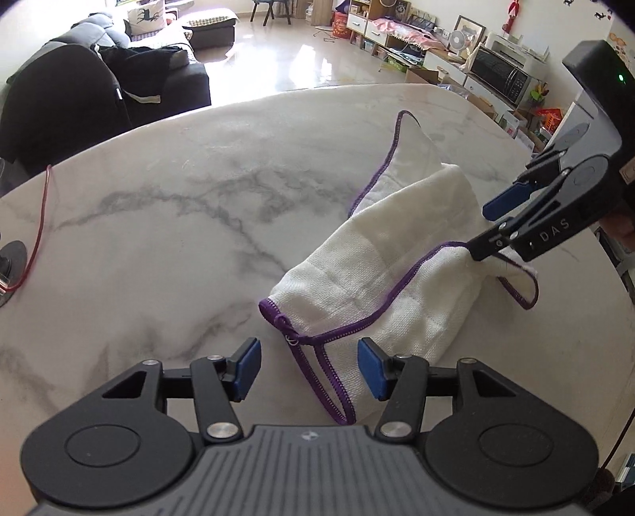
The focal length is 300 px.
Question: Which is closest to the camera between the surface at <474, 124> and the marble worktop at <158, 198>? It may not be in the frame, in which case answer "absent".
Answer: The marble worktop at <158, 198> is nearer the lens.

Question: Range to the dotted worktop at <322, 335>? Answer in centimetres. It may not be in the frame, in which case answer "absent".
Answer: absent

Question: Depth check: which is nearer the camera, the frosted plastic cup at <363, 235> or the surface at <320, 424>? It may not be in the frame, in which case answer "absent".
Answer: absent

